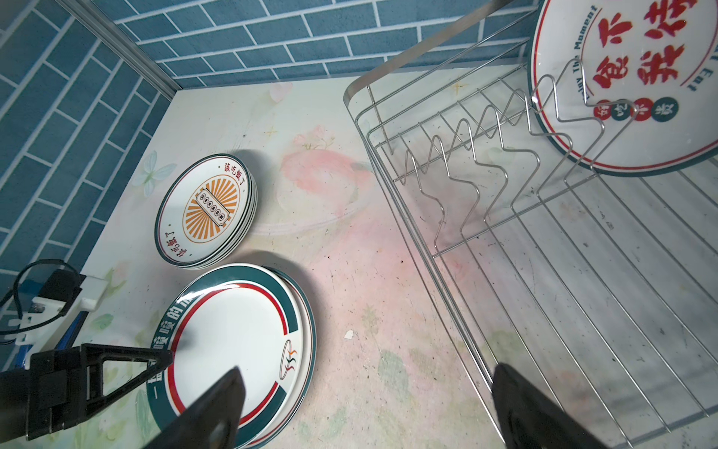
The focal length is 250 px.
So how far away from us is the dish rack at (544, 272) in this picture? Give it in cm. 27.4
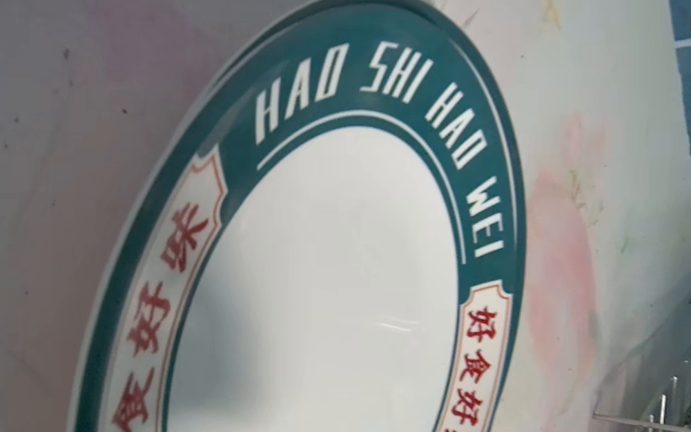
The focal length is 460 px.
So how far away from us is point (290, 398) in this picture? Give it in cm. 13.5
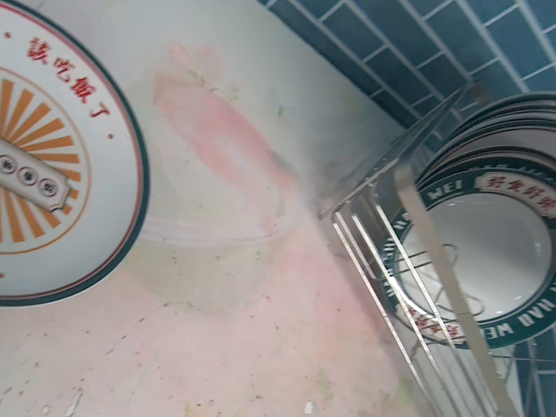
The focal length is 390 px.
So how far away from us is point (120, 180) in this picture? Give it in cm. 26.9
